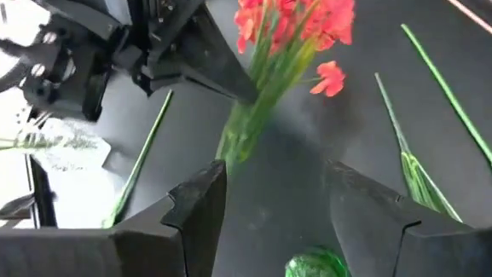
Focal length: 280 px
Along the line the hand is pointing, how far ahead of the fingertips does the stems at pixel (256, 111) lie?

Looks like 4.5 in.

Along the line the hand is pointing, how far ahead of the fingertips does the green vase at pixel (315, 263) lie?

Looks like 4.4 in.

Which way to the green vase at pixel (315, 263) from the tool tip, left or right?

Looks like right.

